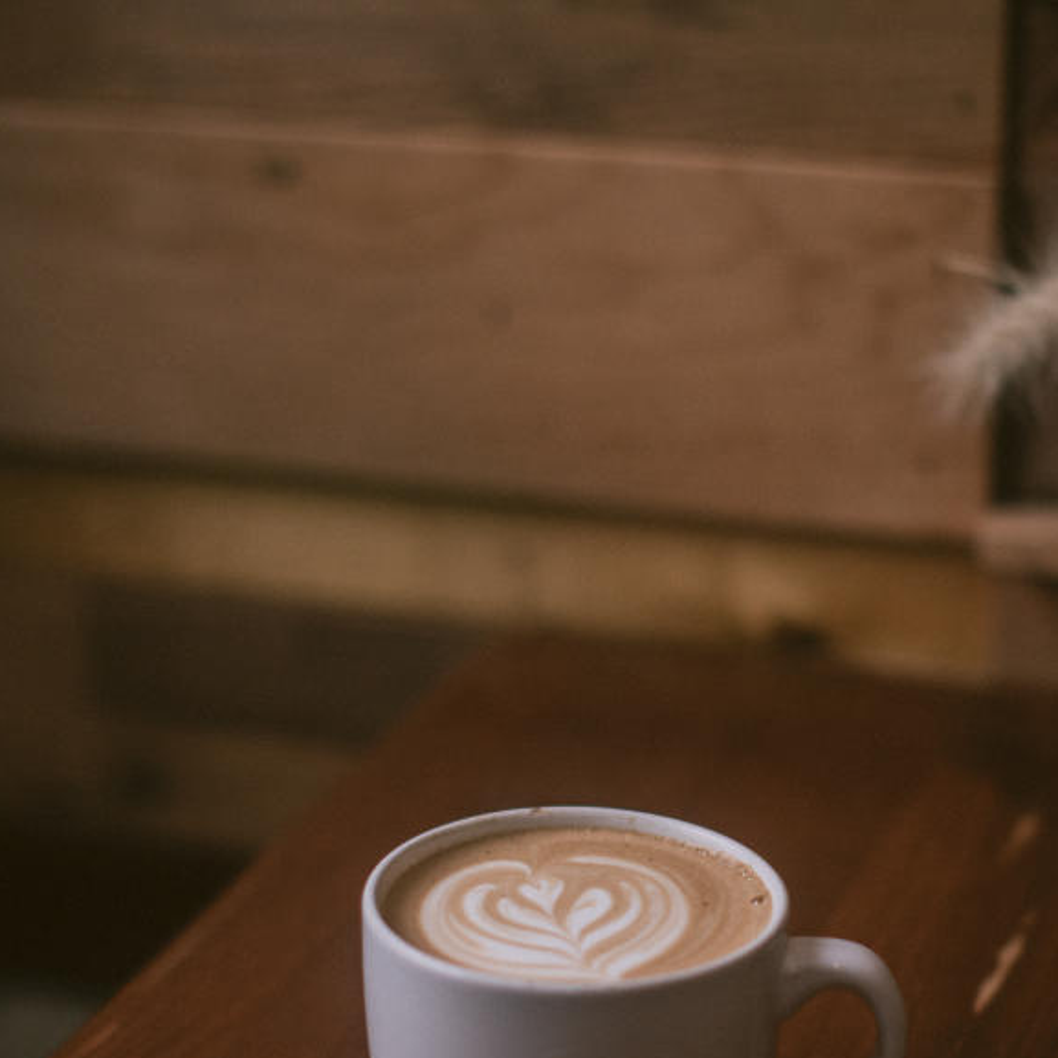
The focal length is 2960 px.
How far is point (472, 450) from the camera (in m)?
1.126
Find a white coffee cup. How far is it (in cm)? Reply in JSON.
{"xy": [600, 1057], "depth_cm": 68.8}
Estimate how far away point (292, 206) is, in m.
1.104
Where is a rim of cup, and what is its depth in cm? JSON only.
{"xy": [556, 818], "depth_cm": 78.0}
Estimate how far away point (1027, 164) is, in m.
1.004
